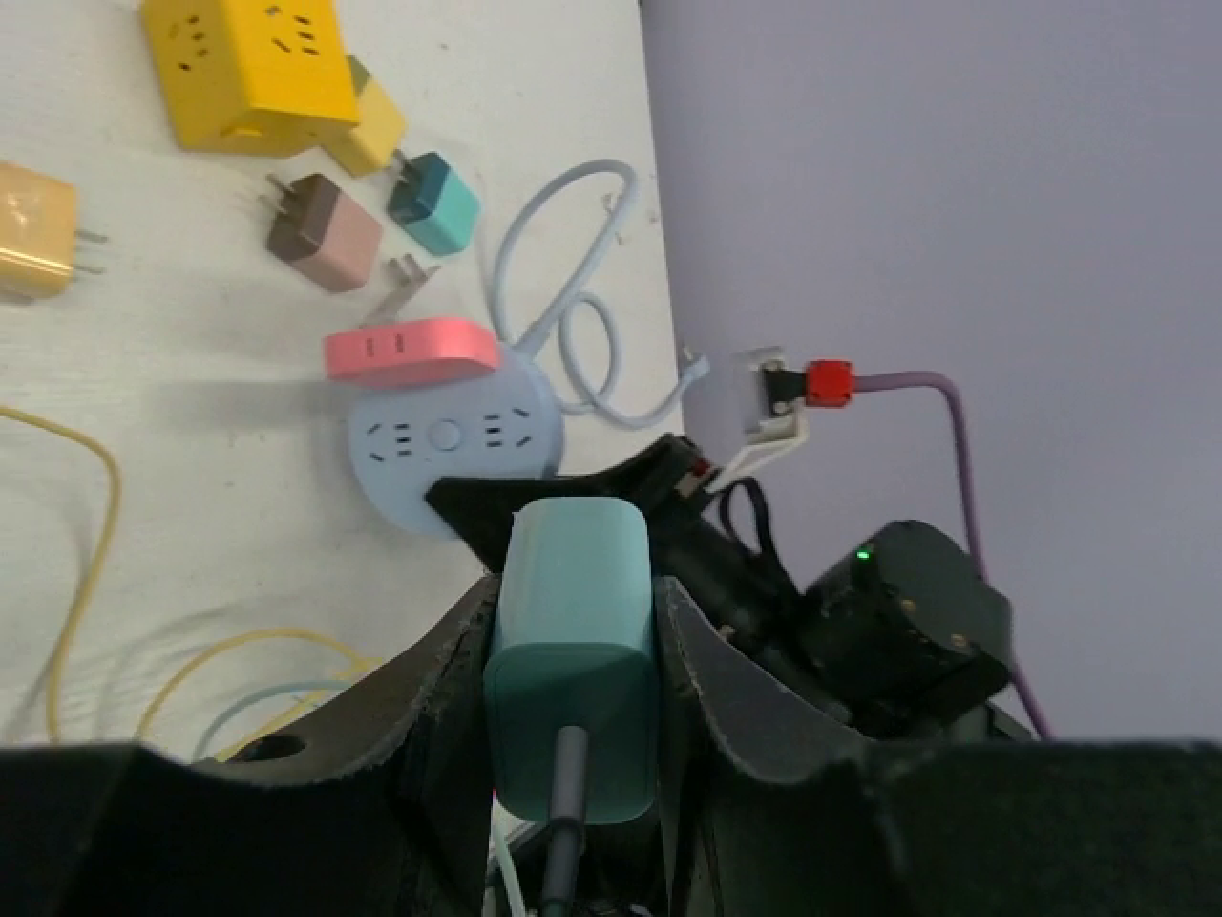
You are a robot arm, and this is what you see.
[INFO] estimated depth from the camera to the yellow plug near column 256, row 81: 11.7 in
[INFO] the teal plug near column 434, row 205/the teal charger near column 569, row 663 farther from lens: the teal plug
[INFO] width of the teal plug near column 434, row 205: 2.0 in
